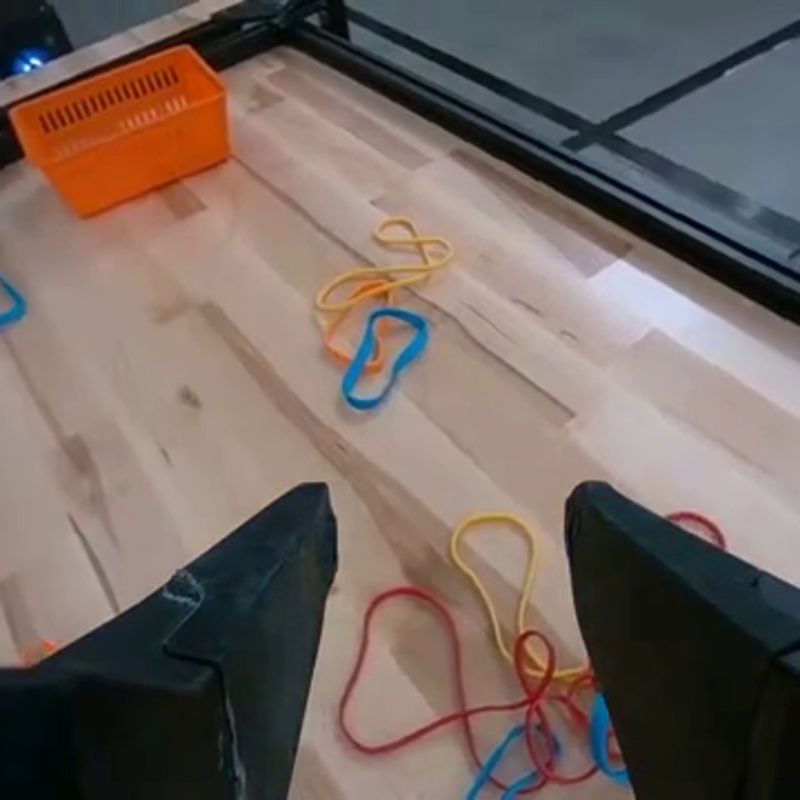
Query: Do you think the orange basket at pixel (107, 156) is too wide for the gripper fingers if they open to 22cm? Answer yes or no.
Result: no
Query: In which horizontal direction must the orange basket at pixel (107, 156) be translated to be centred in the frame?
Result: right
